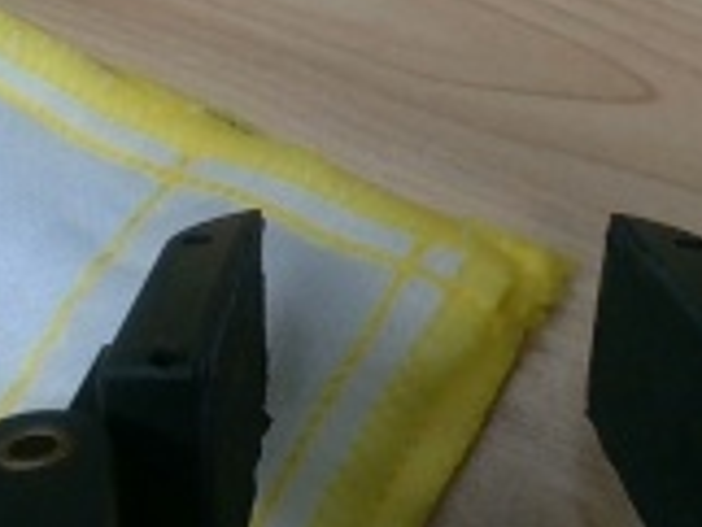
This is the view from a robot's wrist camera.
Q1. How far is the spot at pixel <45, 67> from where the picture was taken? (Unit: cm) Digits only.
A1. 14.0

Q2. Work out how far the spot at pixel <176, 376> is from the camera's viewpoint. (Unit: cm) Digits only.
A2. 7.0

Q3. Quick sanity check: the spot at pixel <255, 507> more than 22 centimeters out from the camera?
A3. Nope

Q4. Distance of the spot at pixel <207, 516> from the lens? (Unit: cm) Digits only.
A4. 7.3

